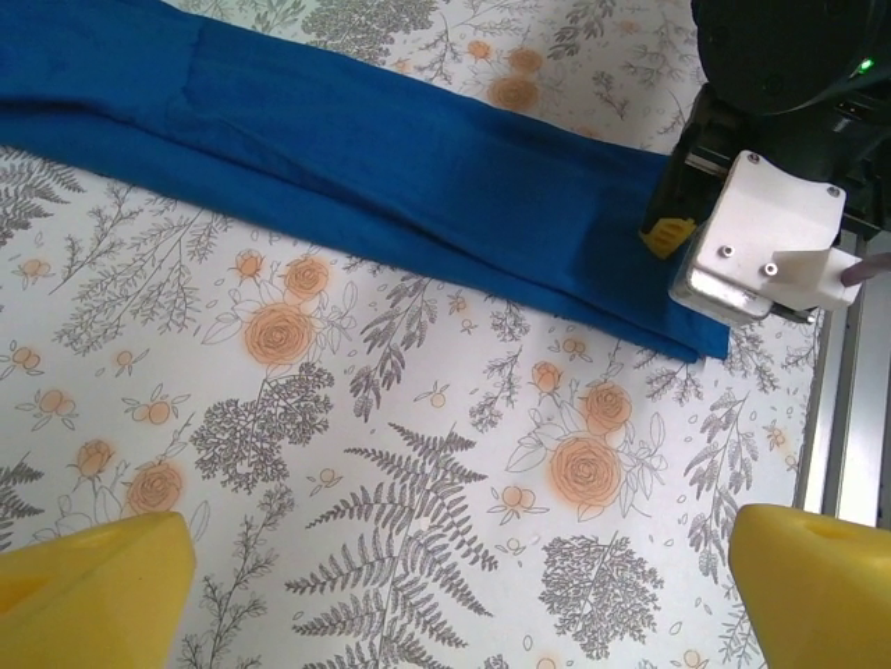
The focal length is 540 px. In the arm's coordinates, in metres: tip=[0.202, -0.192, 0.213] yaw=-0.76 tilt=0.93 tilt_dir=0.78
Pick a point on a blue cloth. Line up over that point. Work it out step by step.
Blue cloth: at (308, 142)
Going straight down, the gripper lands at: (445, 589)
Error right in the picture: about -0.095 m
Error up in the picture: about 0.284 m
Picture right, in the arm's axes = (cos(yaw), sin(yaw)) = (cos(-0.76), sin(-0.76)) = (0.725, -0.689)
Picture up, in the arm's axes = (-sin(yaw), cos(yaw)) = (0.689, 0.725)
Move = error right * picture right + error up * picture up = -0.095 * (0.725, -0.689) + 0.284 * (0.689, 0.725) = (0.127, 0.271) m
Target = tip + move = (0.202, -0.192) + (0.127, 0.271) = (0.329, 0.079) m
Length of the move = sqrt(0.127^2 + 0.271^2) = 0.299 m
Lined up already (within 0.02 m)? 0.299 >= 0.02, so no
